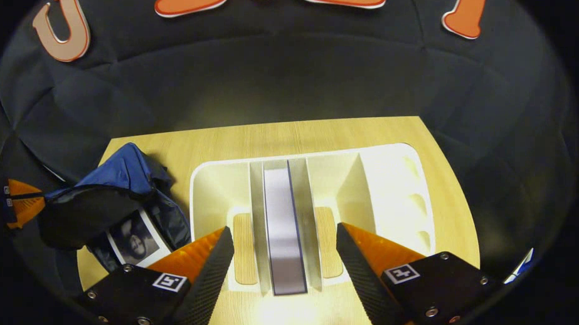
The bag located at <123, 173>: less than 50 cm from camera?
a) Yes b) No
a)
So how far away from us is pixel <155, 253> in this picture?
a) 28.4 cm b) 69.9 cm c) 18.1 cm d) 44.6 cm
a)
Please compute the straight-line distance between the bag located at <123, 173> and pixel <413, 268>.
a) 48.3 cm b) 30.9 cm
a)
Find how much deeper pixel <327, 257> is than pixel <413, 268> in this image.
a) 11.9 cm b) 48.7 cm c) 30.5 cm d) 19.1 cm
c)
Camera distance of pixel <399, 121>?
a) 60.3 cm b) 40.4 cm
a)
